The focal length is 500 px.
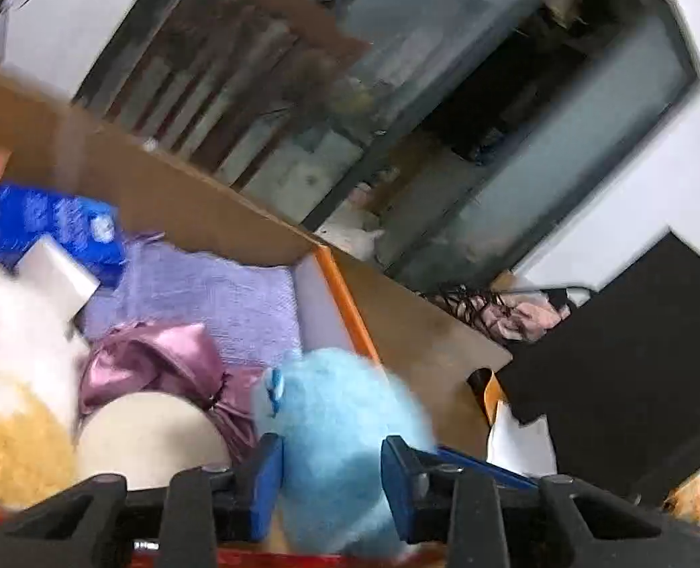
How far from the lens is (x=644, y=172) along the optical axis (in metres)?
2.396

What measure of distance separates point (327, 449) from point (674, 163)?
2.942 metres

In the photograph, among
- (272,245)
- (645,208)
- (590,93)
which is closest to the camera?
(272,245)

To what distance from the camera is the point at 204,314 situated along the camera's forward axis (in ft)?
0.860

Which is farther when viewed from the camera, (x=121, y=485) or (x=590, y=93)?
(x=590, y=93)

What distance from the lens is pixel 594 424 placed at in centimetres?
50.0

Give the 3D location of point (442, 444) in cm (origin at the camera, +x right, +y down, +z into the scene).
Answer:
(8.1, 13.8, 41.5)

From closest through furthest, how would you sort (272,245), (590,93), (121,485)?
1. (121,485)
2. (272,245)
3. (590,93)

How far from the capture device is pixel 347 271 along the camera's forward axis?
551 mm

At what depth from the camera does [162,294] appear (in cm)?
25.8

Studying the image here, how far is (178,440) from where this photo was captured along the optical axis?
0.156 meters

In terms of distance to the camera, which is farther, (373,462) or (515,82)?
(515,82)

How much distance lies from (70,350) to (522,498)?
15.4 cm

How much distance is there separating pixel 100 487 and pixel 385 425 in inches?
3.65

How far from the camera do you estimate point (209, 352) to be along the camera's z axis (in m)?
0.203

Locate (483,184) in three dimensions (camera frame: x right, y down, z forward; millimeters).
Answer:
(645, -486, 2346)

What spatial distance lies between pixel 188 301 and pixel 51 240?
0.084m

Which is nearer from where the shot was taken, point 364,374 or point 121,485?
point 121,485

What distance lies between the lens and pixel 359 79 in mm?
1897

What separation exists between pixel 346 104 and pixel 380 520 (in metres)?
1.992

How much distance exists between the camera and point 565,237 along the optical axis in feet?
8.475

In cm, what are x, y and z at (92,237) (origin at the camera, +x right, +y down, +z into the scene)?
(-13.0, -2.6, 23.1)

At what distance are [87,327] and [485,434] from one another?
0.418 meters
